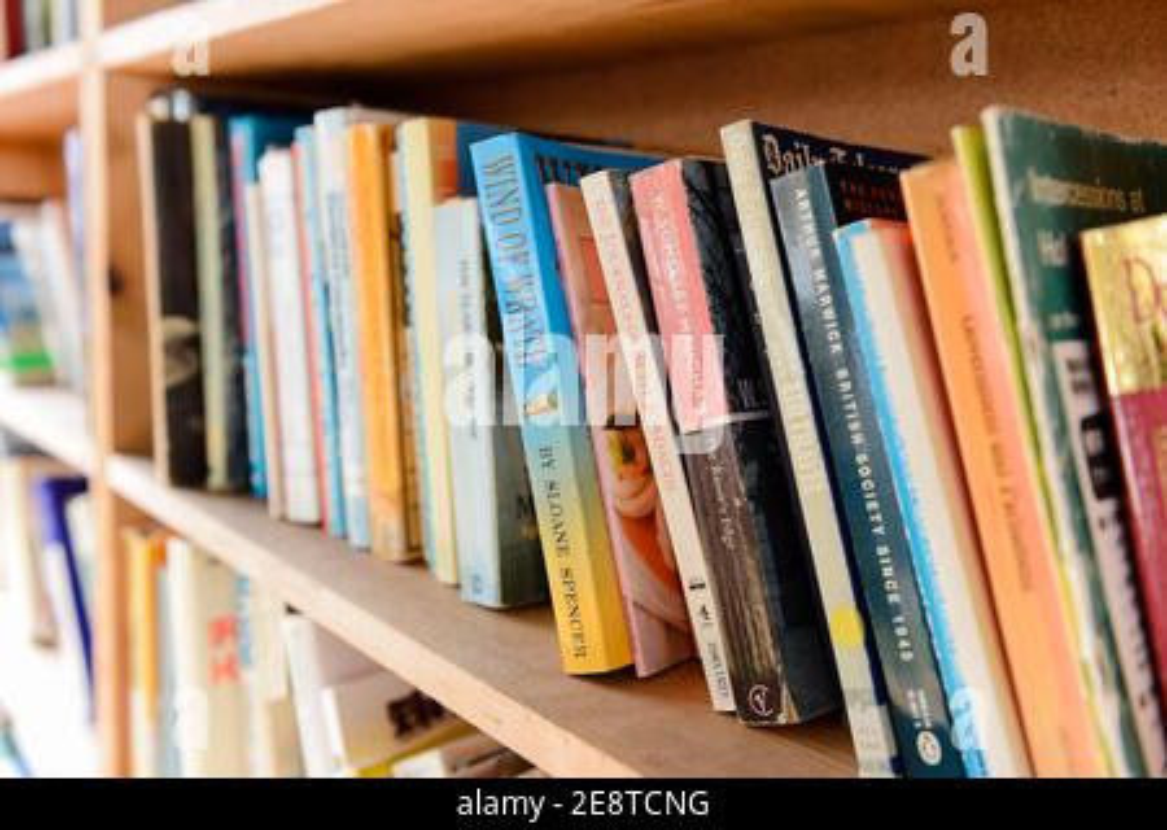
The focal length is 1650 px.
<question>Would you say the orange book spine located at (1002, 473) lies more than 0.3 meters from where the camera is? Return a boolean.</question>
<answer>True</answer>
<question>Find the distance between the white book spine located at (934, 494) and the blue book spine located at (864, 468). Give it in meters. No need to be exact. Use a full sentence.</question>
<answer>The blue book spine located at (864, 468) lies at a distance from the white book spine located at (934, 494) of about 0.03 meters.</answer>
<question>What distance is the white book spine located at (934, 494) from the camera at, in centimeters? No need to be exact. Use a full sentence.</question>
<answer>The distance between the lens and the white book spine located at (934, 494) is 48 centimeters.</answer>
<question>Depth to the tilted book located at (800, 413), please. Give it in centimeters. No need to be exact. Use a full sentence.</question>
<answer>In camera coordinates, the tilted book located at (800, 413) has a depth of 52 centimeters.</answer>
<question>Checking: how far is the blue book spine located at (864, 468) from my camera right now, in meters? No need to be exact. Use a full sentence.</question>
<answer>The blue book spine located at (864, 468) has a depth from the camera of 0.50 meters.</answer>
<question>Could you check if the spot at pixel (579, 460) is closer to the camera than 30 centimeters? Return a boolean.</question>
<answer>False</answer>
